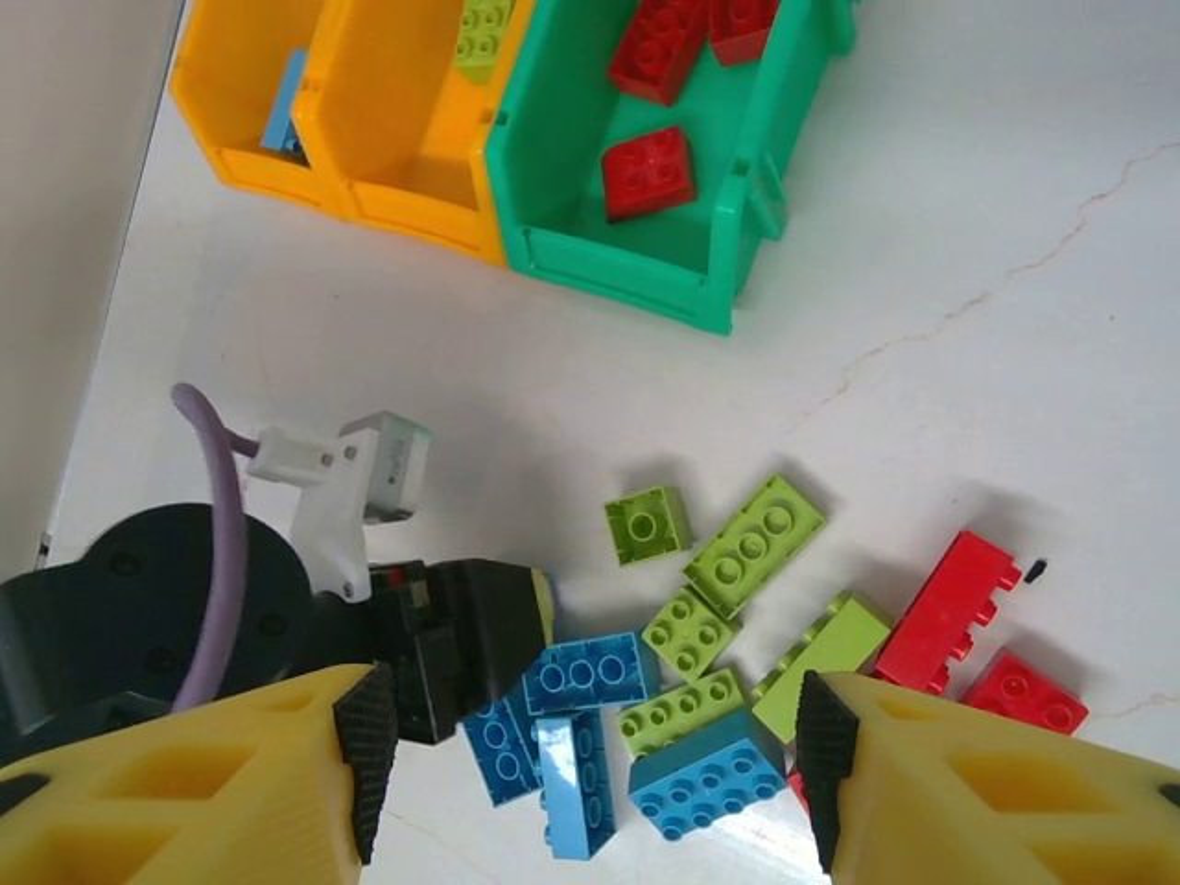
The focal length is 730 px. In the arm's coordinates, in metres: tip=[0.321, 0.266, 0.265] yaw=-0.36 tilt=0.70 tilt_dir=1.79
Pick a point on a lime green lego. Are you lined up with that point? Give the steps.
Lime green lego: at (837, 644)
Where the gripper would land if lowered vertically: (829, 574)
Offset right in the image ≈ 0.006 m
Offset up in the image ≈ -0.024 m
Image right, in the arm's axes = (cos(yaw), sin(yaw)) = (cos(-0.36), sin(-0.36)) = (0.936, -0.352)
Image up, in the arm's axes = (-sin(yaw), cos(yaw)) = (0.352, 0.936)
Move = offset right × image right + offset up × image up = 0.006 × (0.936, -0.352) + (-0.024) × (0.352, 0.936) = (-0.003, -0.025) m
New position = tip + move = (0.321, 0.266) + (-0.003, -0.025) = (0.318, 0.241) m
Distance to move = √((-0.003)² + (-0.025)²) = 0.025 m
Lined up (within 0.02 m)? 0.025 ≥ 0.02, so no
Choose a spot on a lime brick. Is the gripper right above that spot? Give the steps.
Lime brick: at (686, 631)
Where the gripper would land if lowered vertically: (829, 574)
Offset right in the image ≈ -0.061 m
Offset up in the image ≈ -0.026 m
Image right, in the arm's axes = (cos(yaw), sin(yaw)) = (cos(-0.36), sin(-0.36)) = (0.936, -0.352)
Image up, in the arm's axes = (-sin(yaw), cos(yaw)) = (0.352, 0.936)
Move = offset right × image right + offset up × image up = -0.061 × (0.936, -0.352) + (-0.026) × (0.352, 0.936) = (-0.066, -0.003) m
New position = tip + move = (0.321, 0.266) + (-0.066, -0.003) = (0.255, 0.263) m
Distance to move = √((-0.066)² + (-0.003)²) = 0.066 m
Lined up (within 0.02 m)? 0.066 ≥ 0.02, so no
